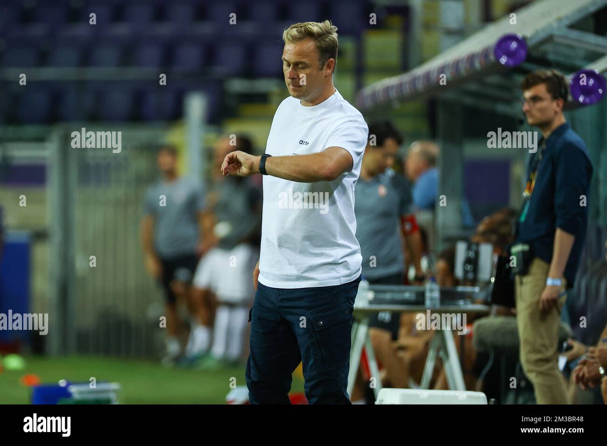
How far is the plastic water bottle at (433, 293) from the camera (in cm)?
521.9
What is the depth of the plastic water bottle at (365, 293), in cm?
530.9
